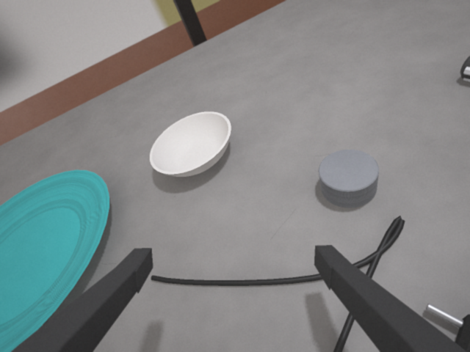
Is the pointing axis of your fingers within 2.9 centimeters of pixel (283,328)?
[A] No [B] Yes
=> [A] No
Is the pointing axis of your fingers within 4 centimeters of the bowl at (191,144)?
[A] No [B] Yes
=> [A] No
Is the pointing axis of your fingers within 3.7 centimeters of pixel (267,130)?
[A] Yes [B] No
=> [B] No
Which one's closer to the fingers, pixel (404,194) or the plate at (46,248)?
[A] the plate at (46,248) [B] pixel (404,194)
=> [B] pixel (404,194)
